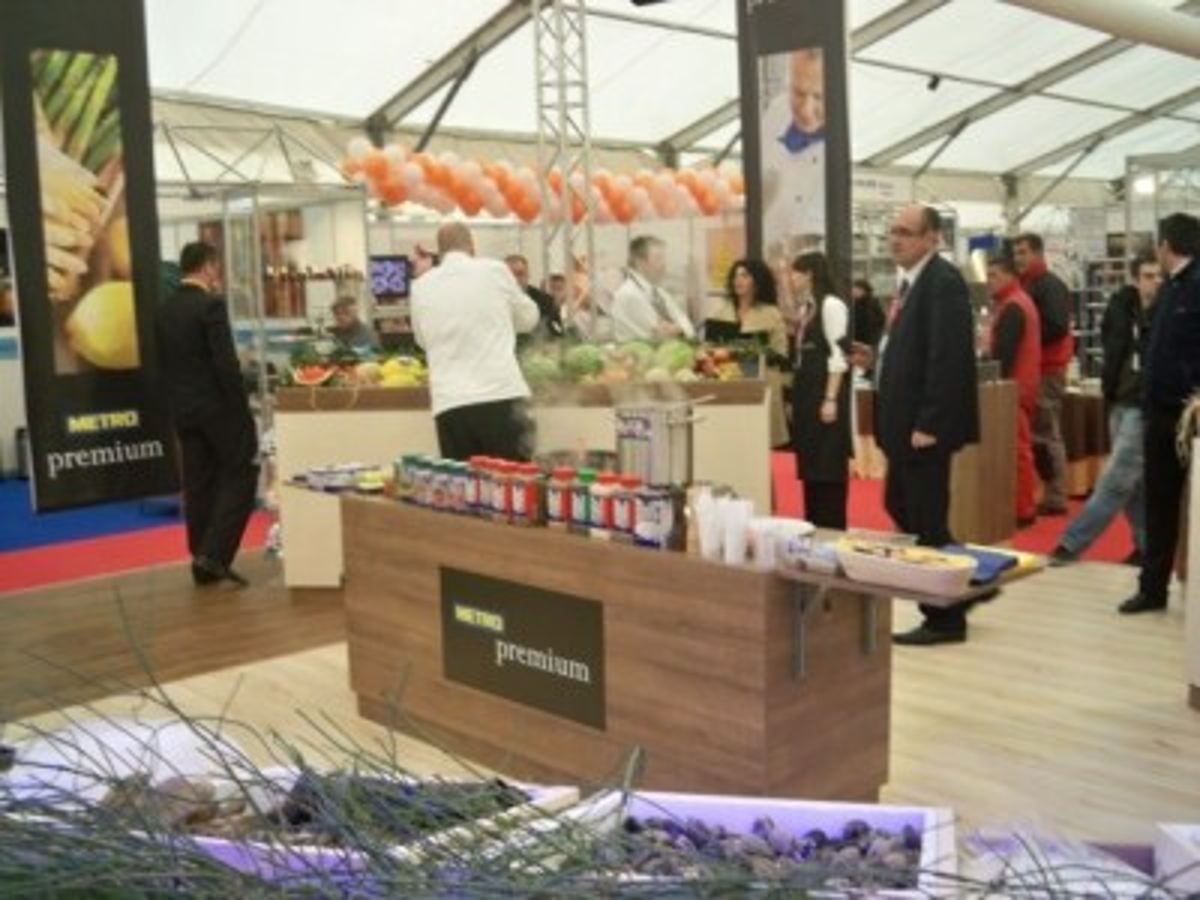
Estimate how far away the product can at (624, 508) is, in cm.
361.0
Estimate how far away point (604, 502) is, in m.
3.560
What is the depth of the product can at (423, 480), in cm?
425.0
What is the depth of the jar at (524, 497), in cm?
388.5
